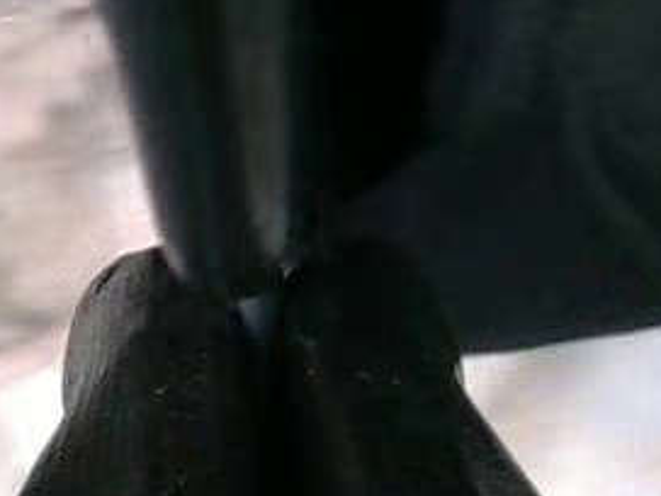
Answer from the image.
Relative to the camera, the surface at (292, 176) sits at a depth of 7.3 cm.
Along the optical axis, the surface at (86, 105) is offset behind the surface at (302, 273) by 76.6 cm.
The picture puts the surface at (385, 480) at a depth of 6.3 cm.
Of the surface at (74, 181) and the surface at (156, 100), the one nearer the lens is the surface at (156, 100).
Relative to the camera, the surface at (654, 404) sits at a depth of 73.8 cm.
